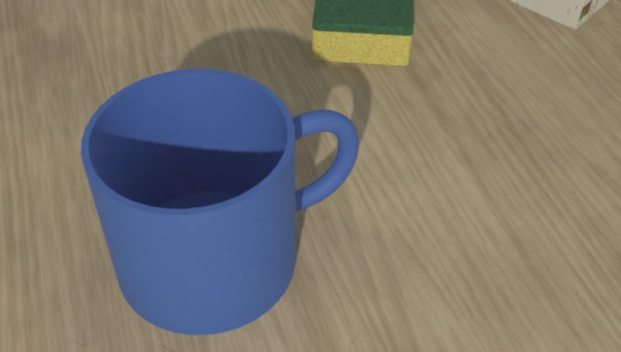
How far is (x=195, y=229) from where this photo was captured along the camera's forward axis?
0.921ft

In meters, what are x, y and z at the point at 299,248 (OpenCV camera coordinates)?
(-0.005, 0.036, 0.367)

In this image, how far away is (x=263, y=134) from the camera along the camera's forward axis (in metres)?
0.342

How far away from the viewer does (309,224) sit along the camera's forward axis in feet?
1.241

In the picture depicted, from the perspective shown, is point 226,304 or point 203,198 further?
point 203,198

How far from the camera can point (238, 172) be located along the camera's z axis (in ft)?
1.226

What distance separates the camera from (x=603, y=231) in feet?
1.238

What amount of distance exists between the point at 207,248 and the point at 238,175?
9.0cm

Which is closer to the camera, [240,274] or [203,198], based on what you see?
[240,274]

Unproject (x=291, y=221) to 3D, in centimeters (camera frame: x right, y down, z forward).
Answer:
(-0.8, 2.0, 32.5)

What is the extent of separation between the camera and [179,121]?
350 mm

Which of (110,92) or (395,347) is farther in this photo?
(110,92)

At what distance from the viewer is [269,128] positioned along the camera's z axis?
33.5cm

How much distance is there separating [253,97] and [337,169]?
5.6 centimetres

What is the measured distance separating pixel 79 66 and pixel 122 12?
6.2 cm

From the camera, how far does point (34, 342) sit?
0.330 m

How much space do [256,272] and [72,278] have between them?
0.322ft

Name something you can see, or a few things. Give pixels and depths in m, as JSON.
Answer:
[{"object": "mug", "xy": [198, 165], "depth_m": 0.373}]
